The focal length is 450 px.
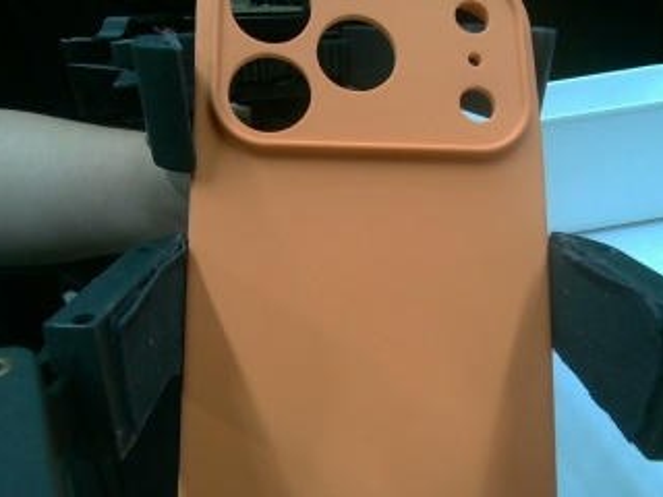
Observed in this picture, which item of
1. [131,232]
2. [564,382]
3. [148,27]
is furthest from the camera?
[131,232]

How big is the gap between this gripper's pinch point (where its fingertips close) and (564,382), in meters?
0.163

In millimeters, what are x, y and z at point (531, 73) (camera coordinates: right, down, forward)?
(49, -43, 109)

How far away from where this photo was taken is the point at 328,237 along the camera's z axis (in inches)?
3.42

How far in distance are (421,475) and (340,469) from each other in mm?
14

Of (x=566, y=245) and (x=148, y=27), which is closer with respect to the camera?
(x=566, y=245)

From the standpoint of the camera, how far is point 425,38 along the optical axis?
10.9cm

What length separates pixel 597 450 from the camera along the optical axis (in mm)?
188

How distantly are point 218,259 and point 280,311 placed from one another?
0.015 m

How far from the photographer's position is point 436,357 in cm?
8.0

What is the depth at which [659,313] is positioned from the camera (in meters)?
0.068

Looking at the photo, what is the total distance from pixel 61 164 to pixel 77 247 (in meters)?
0.050

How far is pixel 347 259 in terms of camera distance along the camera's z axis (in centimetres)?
8.3

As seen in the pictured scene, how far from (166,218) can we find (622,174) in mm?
301

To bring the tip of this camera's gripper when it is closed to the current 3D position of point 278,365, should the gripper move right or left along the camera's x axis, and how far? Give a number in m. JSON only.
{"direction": "left", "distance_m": 0.018}

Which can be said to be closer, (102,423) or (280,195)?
(102,423)

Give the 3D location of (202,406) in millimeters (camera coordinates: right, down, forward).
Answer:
(-23, 28, 79)

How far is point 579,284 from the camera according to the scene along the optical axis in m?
0.087

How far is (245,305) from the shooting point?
0.080 meters

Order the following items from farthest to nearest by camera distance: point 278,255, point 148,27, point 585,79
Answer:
1. point 585,79
2. point 148,27
3. point 278,255

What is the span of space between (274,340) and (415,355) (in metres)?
0.025

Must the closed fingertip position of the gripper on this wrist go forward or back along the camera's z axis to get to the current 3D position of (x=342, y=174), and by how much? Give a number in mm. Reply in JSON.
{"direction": "back", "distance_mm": 18}

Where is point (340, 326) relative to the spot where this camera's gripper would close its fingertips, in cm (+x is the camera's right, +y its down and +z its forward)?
(-0.7, 0.7, -3.2)

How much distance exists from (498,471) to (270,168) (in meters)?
0.072

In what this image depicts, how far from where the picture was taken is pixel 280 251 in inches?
3.22

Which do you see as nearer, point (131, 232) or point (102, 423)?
point (102, 423)

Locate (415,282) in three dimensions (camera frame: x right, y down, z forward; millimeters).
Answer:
(15, 6, 82)
